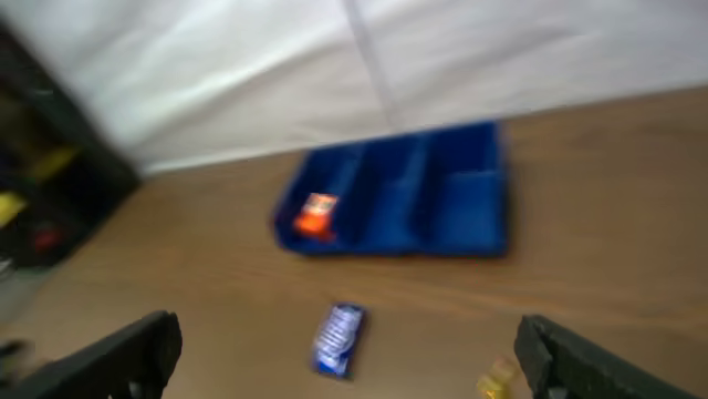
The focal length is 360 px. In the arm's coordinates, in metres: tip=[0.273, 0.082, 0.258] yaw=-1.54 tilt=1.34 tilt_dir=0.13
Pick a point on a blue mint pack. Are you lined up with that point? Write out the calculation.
Blue mint pack: at (337, 336)
Where the gripper would land if lowered vertically: below the image
Gap right in the image ≈ -0.128 m
Gap up in the image ≈ 0.138 m
Image right, in the arm's axes = (cos(yaw), sin(yaw)) = (cos(-1.54), sin(-1.54)) = (0.031, -1.000)
Image up, in the arm's axes = (-sin(yaw), cos(yaw)) = (1.000, 0.031)
Move = gap right × image right + gap up × image up = -0.128 × (0.031, -1.000) + 0.138 × (1.000, 0.031) = (0.134, 0.132) m
New position = tip + move = (0.273, 0.082) + (0.134, 0.132) = (0.407, 0.214) m
Distance to move = √(0.134² + 0.132²) = 0.188 m
Lined up (within 0.02 m)? 0.188 ≥ 0.02, so no
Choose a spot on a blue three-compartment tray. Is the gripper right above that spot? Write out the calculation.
Blue three-compartment tray: at (416, 183)
Where the gripper would land if lowered vertically: below the image
Gap right in the image ≈ -0.008 m
Gap up in the image ≈ 0.279 m
Image right, in the arm's axes = (cos(yaw), sin(yaw)) = (cos(-1.54), sin(-1.54)) = (0.031, -1.000)
Image up, in the arm's axes = (-sin(yaw), cos(yaw)) = (1.000, 0.031)
Move = gap right × image right + gap up × image up = -0.008 × (0.031, -1.000) + 0.279 × (1.000, 0.031) = (0.279, 0.017) m
New position = tip + move = (0.273, 0.082) + (0.279, 0.017) = (0.552, 0.099) m
Distance to move = √(0.279² + 0.017²) = 0.280 m
Lined up (within 0.02 m)? 0.280 ≥ 0.02, so no
